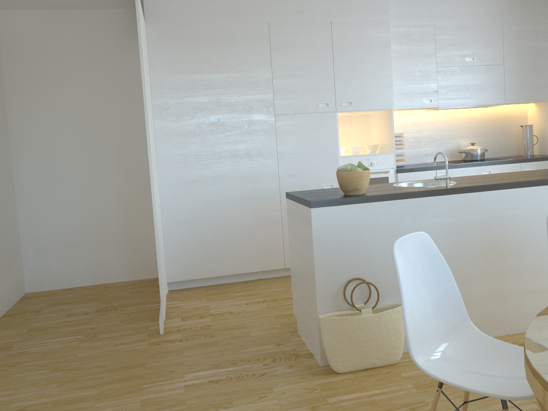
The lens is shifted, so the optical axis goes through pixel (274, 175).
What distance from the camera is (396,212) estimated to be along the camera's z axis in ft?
9.03

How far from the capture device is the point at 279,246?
4.48 meters

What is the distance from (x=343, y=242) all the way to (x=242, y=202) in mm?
1827

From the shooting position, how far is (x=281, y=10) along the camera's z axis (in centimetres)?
436

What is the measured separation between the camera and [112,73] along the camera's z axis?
15.3 feet

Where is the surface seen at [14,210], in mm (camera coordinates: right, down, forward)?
(-2452, 331, 4479)

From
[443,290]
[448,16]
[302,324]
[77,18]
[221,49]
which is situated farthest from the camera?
[448,16]

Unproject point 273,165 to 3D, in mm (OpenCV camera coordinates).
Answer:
(-3, -93, 4429)

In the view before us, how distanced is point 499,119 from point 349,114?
77.9 inches

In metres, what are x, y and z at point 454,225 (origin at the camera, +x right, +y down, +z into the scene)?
(1.08, 0.30, 2.84)

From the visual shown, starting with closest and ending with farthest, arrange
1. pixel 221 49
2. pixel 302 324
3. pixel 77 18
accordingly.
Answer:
pixel 302 324 → pixel 221 49 → pixel 77 18

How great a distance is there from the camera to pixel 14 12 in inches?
175

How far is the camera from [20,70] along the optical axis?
4491 millimetres

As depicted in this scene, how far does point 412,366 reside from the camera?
8.64 feet

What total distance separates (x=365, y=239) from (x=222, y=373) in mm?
1117

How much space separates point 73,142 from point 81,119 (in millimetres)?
234

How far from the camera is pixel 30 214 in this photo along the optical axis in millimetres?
4572

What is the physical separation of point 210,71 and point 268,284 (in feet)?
6.58

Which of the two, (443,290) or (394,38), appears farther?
(394,38)

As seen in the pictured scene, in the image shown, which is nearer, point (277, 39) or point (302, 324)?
point (302, 324)

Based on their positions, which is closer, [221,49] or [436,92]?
[221,49]

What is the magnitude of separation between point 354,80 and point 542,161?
227 cm

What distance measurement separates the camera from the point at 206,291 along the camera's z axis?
4.27 metres
